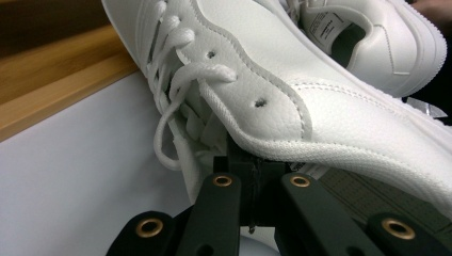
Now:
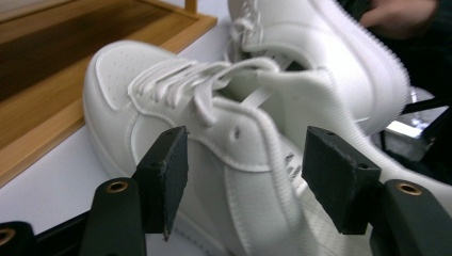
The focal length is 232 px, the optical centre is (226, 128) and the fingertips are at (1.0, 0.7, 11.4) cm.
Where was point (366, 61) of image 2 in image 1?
[414, 26]
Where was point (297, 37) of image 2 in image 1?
[359, 3]
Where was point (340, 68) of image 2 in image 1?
[393, 28]
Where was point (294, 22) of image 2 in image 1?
out of view
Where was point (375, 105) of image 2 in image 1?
[417, 62]
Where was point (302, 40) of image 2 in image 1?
[363, 4]
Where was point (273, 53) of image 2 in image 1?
[330, 19]
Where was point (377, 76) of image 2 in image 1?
[423, 38]
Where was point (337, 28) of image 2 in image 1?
[389, 0]
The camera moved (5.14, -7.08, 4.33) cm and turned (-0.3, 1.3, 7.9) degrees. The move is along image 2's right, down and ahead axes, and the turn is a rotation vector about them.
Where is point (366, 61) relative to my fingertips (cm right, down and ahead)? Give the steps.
Same point in image 1: (414, 26)
Lens distortion: small
With the camera's turn undone = (414, 26) rotated by (0.3, -1.3, -7.9) degrees = (390, 2)
Parallax in y = 2 - 61 = -59 px
Pixels from centre = 2 - 128 = -126 px
Depth = (focal length × move down - pixels from centre × move ahead) / parallax = (232 × (-7.08) - (-126) × 4.33) / (-59) = (-1642.56 - (-545.58)) / (-59) = -1096.98 / (-59) = 18.6 cm
Right of the camera = (x - centre x) × depth / focal length = (366 - 226) × 18.6 / 232 = 11.2 cm
Down from the camera = (y - centre y) × depth / focal length = (61 - 128) × 18.6 / 232 = -5.4 cm
Offset = (right, down, depth) - fingertips = (11.2, -5.4, 18.6) - (1.0, 0.7, 11.4) = (10.2, -6.1, 7.2) cm
Between the fingers? no
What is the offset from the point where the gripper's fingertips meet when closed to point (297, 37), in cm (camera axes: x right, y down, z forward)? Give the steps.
Same point in image 1: (359, 3)
Lens distortion: small
With the camera's turn undone = (359, 3) rotated by (0.3, -1.3, -7.9) degrees = (334, -14)
Parallax in y = -14 - 37 = -51 px
Pixels from centre = -14 - 128 = -142 px
Depth = (focal length × move down - pixels from centre × move ahead) / parallax = (232 × (-7.08) - (-142) × 4.33) / (-51) = (-1642.56 - (-614.86)) / (-51) = -1027.7 / (-51) = 20.2 cm
Right of the camera = (x - centre x) × depth / focal length = (297 - 226) × 20.2 / 232 = 6.2 cm
Down from the camera = (y - centre y) × depth / focal length = (37 - 128) × 20.2 / 232 = -7.9 cm
Offset = (right, down, depth) - fingertips = (6.2, -7.9, 20.2) - (1.0, 0.7, 11.4) = (5.2, -8.6, 8.8) cm
Between the fingers? no
